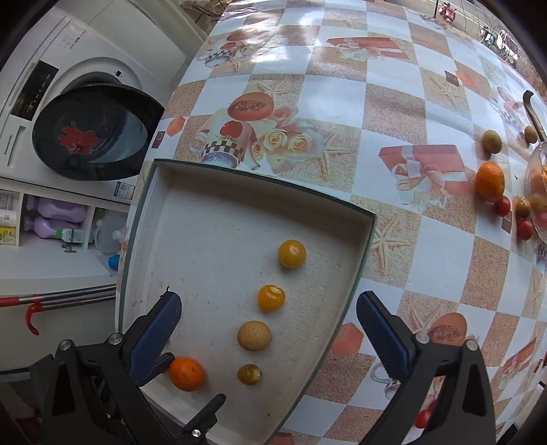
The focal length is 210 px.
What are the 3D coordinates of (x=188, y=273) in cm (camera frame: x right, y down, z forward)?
(-7.9, 3.9, 19.6)

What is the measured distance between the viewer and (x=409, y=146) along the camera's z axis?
0.478 feet

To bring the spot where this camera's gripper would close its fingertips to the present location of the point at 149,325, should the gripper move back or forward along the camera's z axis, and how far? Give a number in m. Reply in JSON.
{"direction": "back", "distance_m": 0.057}

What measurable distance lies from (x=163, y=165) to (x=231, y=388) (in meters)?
0.242

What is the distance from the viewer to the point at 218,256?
0.614 ft

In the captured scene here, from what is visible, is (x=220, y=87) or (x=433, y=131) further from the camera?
(x=220, y=87)

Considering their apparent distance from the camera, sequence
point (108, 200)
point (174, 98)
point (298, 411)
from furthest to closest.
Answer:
point (108, 200)
point (174, 98)
point (298, 411)

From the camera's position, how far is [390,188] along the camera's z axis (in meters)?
0.151

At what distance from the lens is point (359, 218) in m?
0.139

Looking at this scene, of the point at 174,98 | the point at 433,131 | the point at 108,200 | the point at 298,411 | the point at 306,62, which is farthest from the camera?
the point at 108,200

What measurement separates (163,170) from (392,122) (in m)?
0.235

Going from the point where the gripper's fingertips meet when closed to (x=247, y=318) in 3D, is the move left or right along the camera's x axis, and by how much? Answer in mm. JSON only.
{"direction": "left", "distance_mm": 20}

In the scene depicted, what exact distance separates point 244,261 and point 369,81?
0.221 metres

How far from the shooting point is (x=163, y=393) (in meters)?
0.198

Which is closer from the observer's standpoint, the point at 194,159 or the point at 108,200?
the point at 194,159

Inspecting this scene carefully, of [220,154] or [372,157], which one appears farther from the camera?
[220,154]

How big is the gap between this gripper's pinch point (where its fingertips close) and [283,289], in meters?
0.042

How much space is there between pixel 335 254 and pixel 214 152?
15.4 centimetres

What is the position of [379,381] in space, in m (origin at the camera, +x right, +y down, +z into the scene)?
(0.103, 0.137, 0.139)

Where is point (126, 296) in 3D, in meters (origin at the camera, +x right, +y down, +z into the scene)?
(-0.163, 0.072, 0.194)

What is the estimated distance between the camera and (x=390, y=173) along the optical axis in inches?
5.95

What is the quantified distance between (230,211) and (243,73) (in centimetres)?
17.5

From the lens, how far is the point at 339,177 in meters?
0.164

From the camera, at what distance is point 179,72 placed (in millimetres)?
890

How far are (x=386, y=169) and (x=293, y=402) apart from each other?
0.688 feet

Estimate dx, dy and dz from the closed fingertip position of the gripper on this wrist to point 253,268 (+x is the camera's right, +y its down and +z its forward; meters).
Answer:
(-0.013, -0.007, 0.047)

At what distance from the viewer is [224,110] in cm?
20.3
